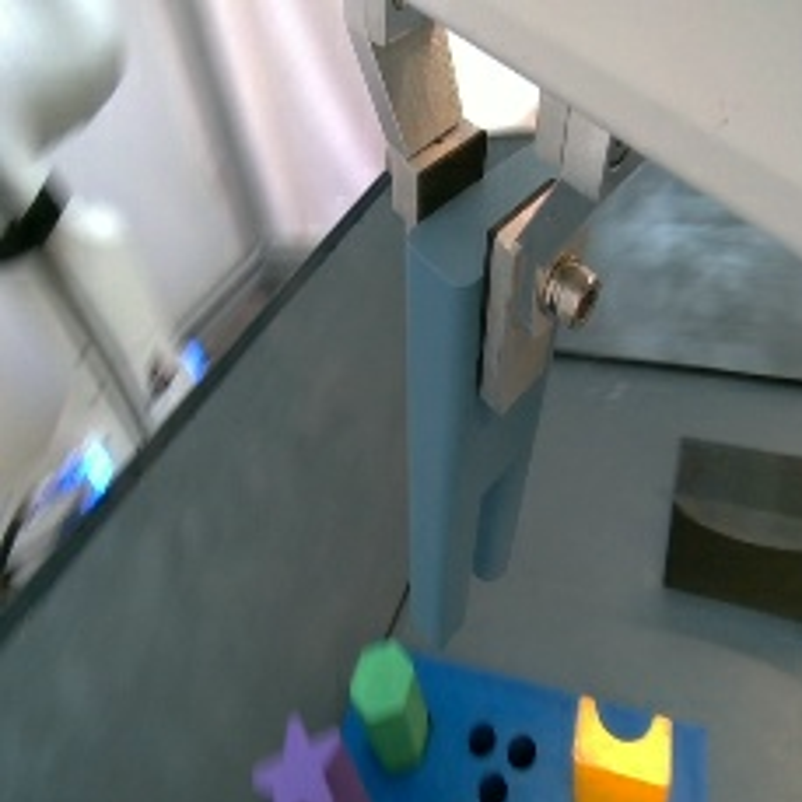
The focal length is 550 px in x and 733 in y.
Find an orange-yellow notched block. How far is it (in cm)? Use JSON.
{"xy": [628, 786], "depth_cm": 28.2}
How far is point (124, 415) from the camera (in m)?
0.540
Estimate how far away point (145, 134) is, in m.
0.874
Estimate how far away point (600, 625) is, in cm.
44.7
